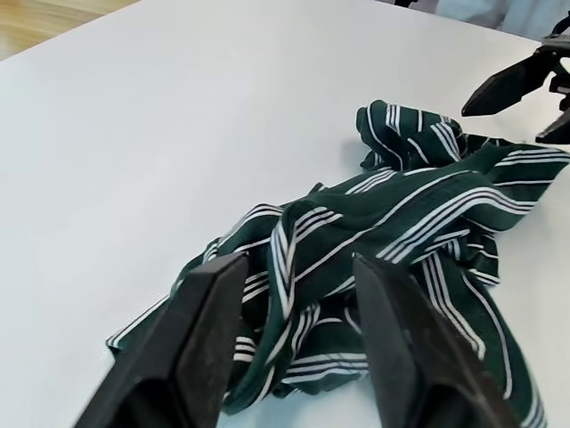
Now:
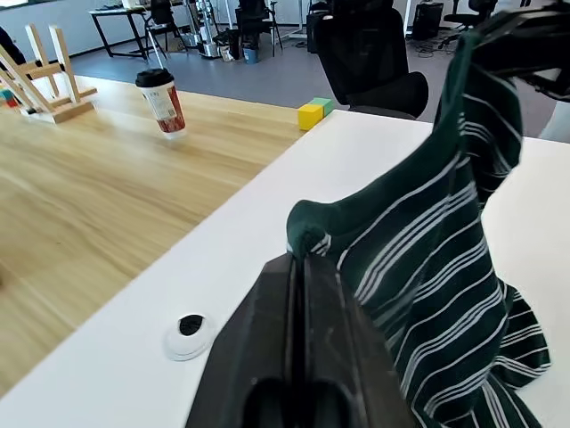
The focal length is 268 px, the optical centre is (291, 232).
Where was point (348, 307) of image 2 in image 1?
on the gripper
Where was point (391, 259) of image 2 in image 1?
moved
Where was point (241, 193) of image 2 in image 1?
[74, 40]
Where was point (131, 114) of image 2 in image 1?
out of view
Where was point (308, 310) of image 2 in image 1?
on the gripper
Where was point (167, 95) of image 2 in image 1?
out of view
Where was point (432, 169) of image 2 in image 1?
moved
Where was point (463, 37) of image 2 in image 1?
moved
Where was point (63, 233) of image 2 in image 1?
out of view
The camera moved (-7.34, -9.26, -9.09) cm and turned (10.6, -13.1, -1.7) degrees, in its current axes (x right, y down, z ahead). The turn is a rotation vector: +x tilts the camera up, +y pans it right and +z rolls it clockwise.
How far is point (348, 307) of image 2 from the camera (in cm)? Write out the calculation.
Same point in image 1: it moves with the camera, so can't triangulate
Depth ≈ 6.5 cm
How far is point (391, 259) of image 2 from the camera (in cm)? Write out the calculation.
Same point in image 1: it moved, so can't triangulate
Depth ≈ 11.7 cm
